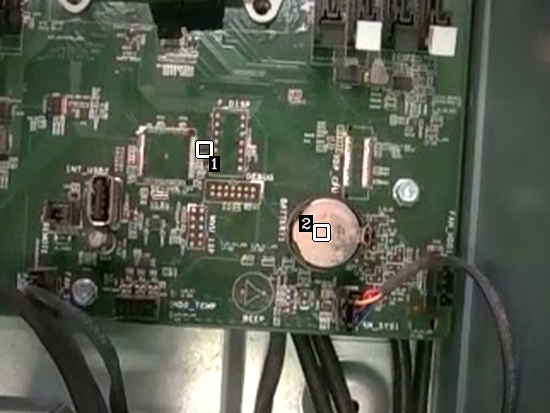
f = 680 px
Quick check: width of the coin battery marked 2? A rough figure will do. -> 2 cm
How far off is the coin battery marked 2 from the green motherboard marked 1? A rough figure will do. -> 4 cm
